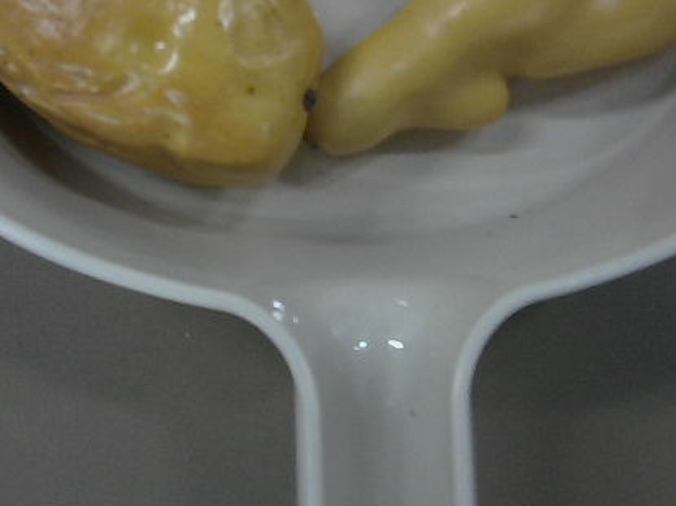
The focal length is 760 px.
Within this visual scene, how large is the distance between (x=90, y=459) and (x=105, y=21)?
0.369ft

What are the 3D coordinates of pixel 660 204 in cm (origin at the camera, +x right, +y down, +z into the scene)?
(6.9, -1.0, 16.2)

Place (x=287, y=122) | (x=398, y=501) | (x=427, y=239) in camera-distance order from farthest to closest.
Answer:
(x=427, y=239)
(x=287, y=122)
(x=398, y=501)

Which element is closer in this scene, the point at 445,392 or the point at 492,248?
the point at 445,392

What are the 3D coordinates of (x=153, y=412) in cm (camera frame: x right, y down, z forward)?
(-4.8, 4.2, 19.9)

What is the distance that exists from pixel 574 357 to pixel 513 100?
0.07 m

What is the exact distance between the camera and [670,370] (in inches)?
8.07

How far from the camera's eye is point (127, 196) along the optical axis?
0.612ft

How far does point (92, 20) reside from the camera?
0.16m

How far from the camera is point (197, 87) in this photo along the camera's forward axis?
15.4cm

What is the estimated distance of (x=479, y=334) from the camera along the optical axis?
0.14 metres

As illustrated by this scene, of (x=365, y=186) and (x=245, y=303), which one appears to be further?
(x=365, y=186)

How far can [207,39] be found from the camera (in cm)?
15.1

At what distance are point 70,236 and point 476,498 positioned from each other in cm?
12.4

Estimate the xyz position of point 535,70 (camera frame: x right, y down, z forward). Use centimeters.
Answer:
(4.8, -4.4, 18.4)

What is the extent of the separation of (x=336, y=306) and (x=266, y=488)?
0.244 ft

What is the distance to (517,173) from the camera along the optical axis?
19.5 cm

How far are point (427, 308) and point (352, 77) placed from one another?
0.202ft

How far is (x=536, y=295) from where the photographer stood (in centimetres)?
14.3

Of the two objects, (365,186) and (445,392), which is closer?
(445,392)

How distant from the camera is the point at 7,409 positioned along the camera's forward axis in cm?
19.7

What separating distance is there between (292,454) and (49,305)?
0.07 m

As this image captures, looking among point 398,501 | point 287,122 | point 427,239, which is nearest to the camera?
point 398,501
